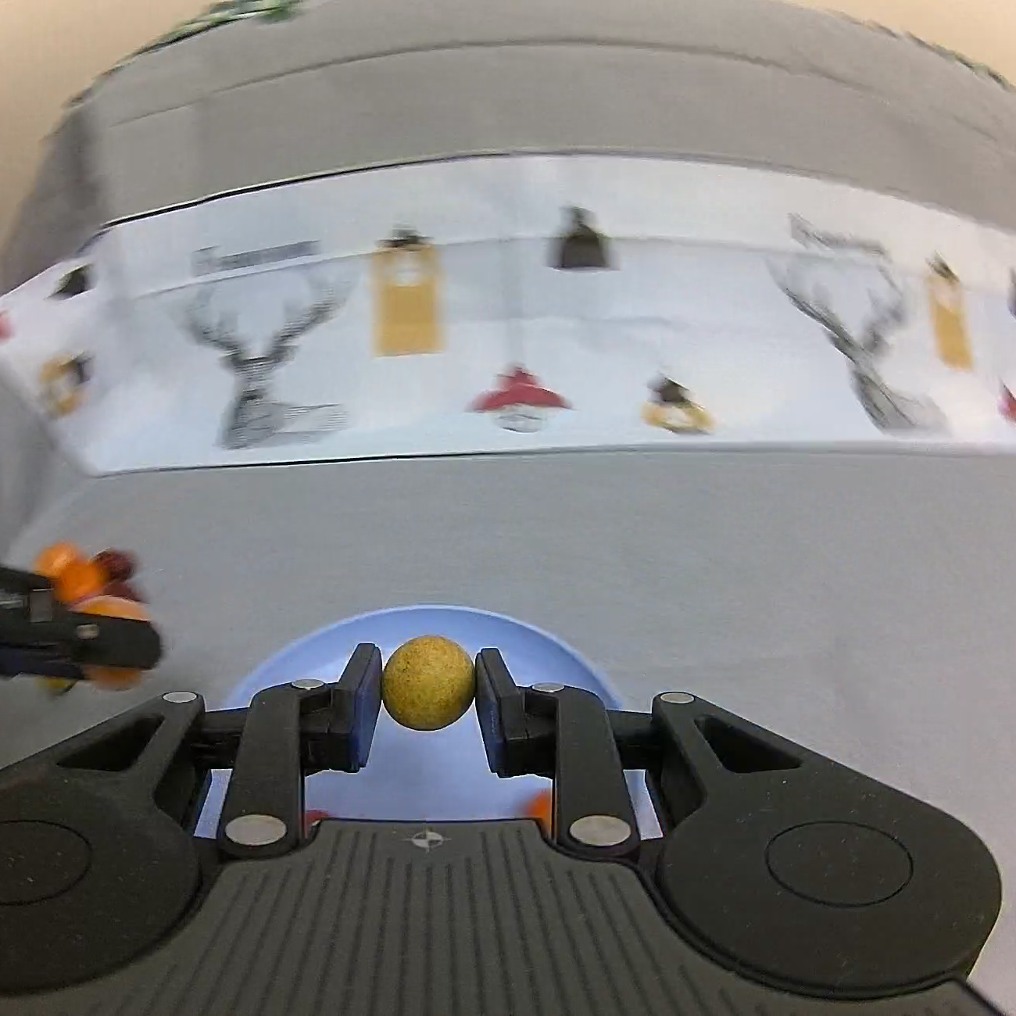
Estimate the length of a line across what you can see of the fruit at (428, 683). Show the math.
Actual span ≈ 2.1 cm
Edge pixels: (428, 635), (428, 731)
Span in pixels = 731 − 635 = 96 px
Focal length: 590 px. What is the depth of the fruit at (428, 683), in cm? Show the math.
Distance from the camera = focal length × actual span ÷ span in pixels = 590 × 2.1 ÷ 96 = 12.9 cm
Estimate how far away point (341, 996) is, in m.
0.035
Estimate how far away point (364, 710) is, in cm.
10.4
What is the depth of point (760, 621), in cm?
30.2
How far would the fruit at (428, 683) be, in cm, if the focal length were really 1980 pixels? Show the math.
Distance from the camera = focal length × actual span ÷ span in pixels = 1980 × 2.1 ÷ 96 = 43.3 cm
